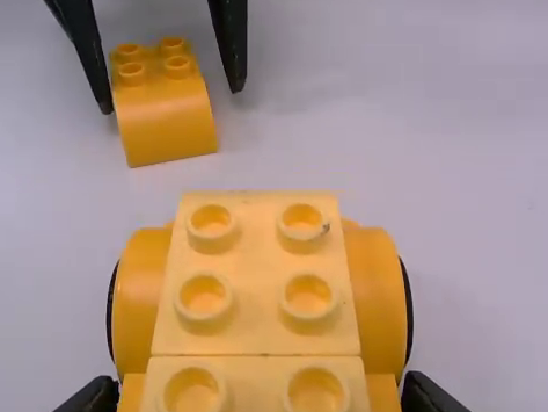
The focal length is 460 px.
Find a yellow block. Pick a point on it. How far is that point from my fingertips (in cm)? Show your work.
Where the fingertips would meet: pixel (260, 402), depth ≈ 9.5 cm
Yellow block: pixel (159, 91), depth ≈ 15.5 cm
Ahead = object depth - fingertip depth = 15.5 - 9.5 = 6.0 cm
Right of the fingertips ≈ -3.4 cm
Down from the fingertips ≈ -8.4 cm
Straight-line distance = sqrt(ahead^2 + right^2 + down^2) = sqrt(6.0^2 + (-3.4)^2 + (-8.4)^2) = 10.9 cm
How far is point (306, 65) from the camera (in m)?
0.205
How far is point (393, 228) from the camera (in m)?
0.139
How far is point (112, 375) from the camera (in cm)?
11.0
